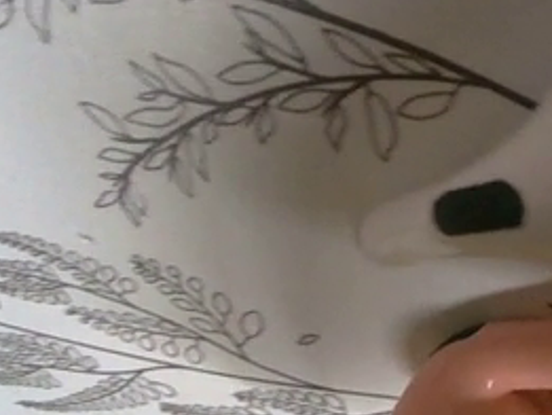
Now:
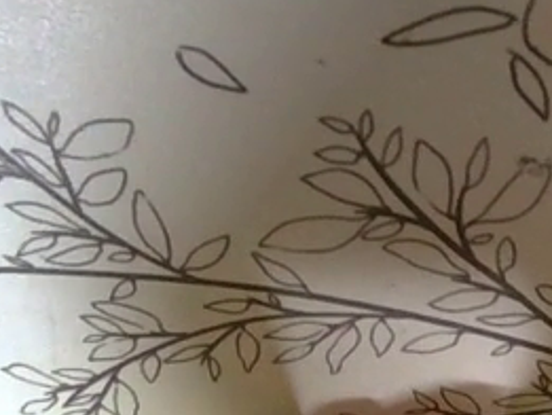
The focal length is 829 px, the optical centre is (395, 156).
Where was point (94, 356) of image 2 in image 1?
out of view
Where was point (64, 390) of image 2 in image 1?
out of view
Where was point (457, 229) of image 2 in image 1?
out of view
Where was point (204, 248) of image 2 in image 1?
out of view
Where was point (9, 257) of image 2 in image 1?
out of view
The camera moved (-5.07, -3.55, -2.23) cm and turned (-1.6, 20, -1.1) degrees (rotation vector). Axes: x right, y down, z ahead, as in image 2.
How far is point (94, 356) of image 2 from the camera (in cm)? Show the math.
Same point in image 1: out of view, so can't triangulate
Estimated depth ≈ 8.1 cm
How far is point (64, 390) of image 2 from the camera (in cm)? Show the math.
Same point in image 1: out of view, so can't triangulate
Estimated depth ≈ 8.4 cm
